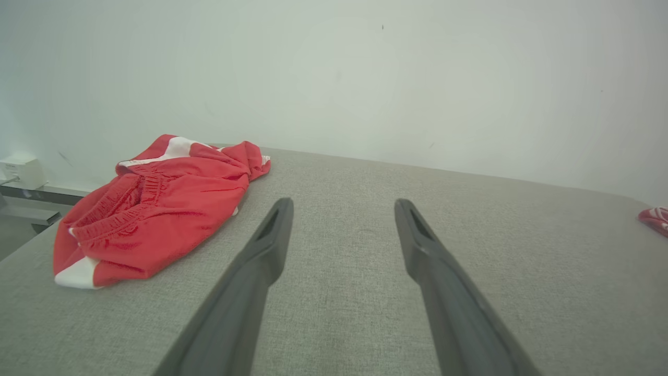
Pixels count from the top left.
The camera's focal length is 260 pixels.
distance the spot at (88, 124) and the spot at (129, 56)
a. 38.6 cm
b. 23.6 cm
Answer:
b. 23.6 cm
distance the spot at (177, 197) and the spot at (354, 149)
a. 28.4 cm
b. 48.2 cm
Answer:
b. 48.2 cm
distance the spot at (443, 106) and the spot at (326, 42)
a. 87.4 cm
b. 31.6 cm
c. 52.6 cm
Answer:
b. 31.6 cm
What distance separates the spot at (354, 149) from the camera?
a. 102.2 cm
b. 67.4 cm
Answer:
b. 67.4 cm
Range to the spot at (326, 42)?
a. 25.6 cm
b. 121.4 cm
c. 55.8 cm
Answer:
c. 55.8 cm
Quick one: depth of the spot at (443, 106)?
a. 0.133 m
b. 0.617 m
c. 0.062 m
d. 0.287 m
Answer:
b. 0.617 m
